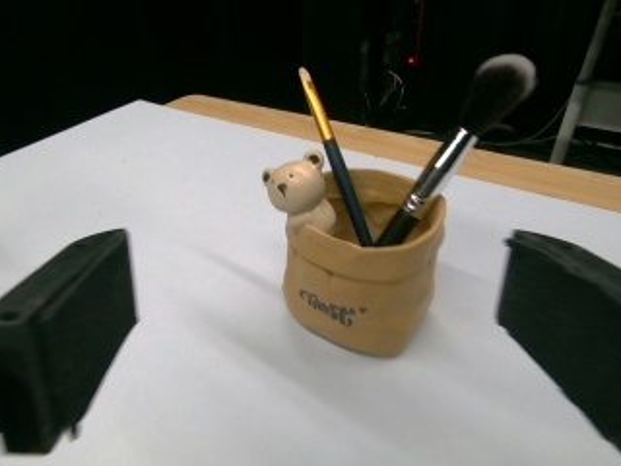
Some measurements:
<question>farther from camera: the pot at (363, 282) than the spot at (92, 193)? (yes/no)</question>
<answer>No.</answer>
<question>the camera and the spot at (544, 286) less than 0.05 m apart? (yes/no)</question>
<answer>No.</answer>
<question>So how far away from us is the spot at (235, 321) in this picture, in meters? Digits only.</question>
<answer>0.257</answer>
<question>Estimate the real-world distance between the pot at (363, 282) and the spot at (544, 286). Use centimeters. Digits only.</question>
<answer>11.6</answer>
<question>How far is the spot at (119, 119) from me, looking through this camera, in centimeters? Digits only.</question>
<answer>55.8</answer>
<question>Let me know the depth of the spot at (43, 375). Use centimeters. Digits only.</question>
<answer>5.8</answer>
